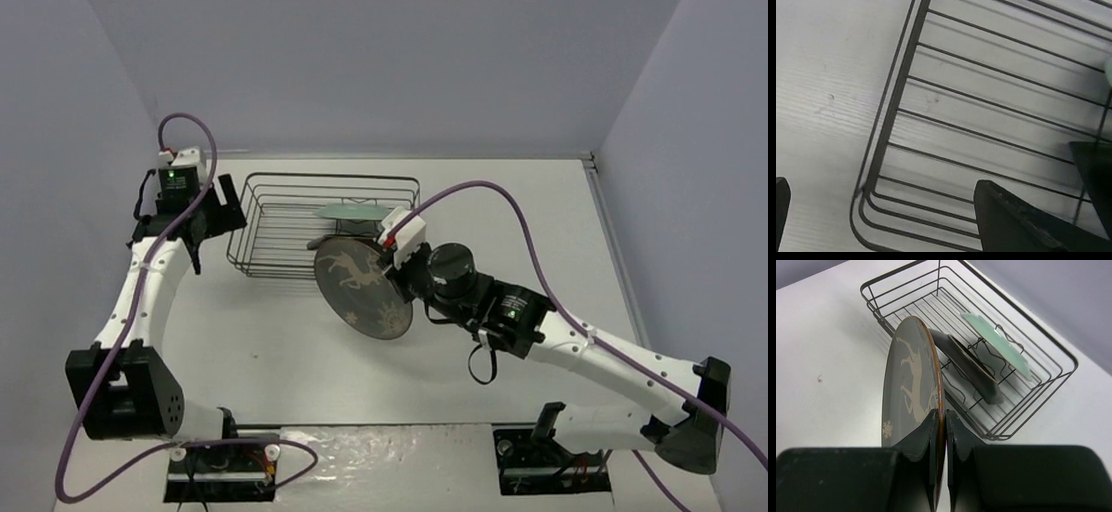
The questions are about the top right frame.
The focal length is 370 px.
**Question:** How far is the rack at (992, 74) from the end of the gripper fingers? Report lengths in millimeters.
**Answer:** 235

